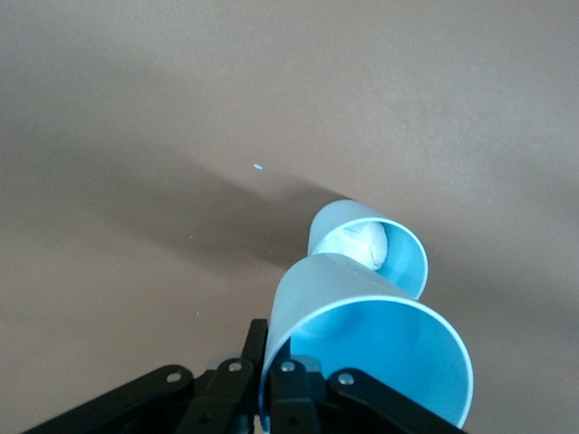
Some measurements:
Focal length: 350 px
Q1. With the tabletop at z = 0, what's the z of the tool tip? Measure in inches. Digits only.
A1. 5.4

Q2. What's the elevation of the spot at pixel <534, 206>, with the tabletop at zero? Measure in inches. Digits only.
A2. 0.0

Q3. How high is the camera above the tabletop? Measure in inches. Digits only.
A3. 10.8

